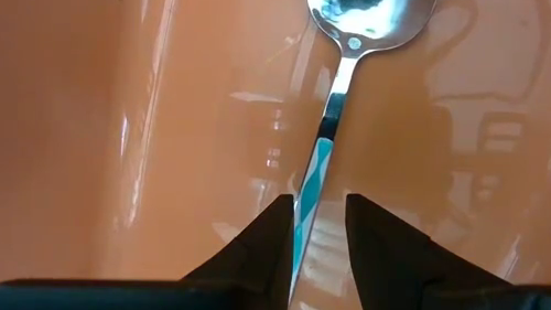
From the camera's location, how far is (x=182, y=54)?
0.421ft

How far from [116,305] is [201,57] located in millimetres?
104

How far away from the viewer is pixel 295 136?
0.128m

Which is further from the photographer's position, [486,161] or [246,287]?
[486,161]

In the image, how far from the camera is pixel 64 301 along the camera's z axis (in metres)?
0.036

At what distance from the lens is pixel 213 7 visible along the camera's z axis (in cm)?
12.1

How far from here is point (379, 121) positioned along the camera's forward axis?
0.120 m

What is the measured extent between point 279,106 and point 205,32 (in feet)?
0.120

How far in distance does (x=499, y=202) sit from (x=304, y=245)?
0.070 meters

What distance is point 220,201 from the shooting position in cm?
14.2

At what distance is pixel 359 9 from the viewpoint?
0.357 feet

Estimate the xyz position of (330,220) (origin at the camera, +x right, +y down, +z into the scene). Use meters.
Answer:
(0.021, 0.024, 0.134)

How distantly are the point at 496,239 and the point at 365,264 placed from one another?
0.208 feet

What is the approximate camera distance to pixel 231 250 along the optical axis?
0.069 meters

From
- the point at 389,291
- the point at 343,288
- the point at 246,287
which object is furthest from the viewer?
the point at 343,288

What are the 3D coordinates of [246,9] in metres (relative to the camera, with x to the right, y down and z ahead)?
(-0.010, -0.049, 0.120)

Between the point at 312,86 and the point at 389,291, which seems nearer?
the point at 389,291

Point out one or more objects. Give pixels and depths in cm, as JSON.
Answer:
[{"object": "spoon", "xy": [354, 20], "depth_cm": 11.0}]
